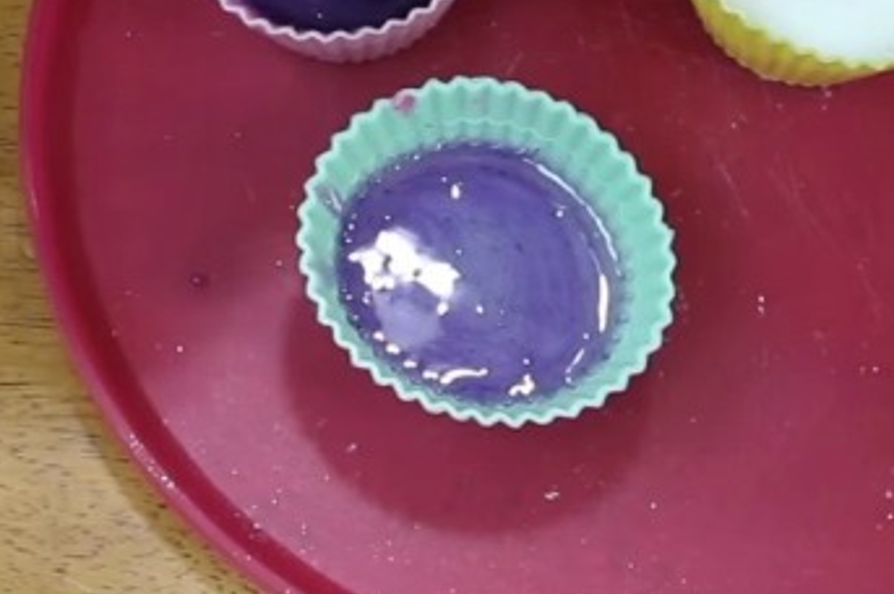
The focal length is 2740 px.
The segment joining the teal scalloped cupcake liner at pixel (556, 155) and point (29, 212) has a length of 0.098 m.
From where the picture was taken, point (741, 170) is about 0.512 m away.
Looking through the camera, point (29, 212) is about 0.497 m away.
